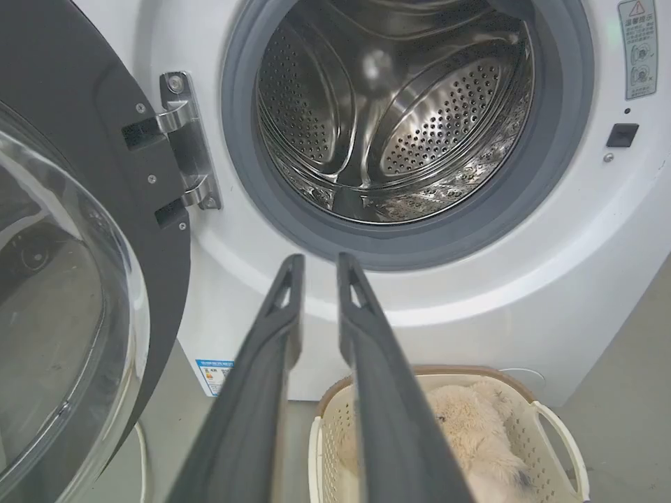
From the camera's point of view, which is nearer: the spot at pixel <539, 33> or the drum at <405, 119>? spot at pixel <539, 33>
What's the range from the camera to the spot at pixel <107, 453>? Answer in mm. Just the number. 236
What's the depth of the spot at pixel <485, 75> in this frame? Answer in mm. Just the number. 629
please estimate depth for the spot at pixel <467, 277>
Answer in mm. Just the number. 424
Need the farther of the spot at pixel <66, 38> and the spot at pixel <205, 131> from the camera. spot at pixel <205, 131>
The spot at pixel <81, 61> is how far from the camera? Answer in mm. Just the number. 215
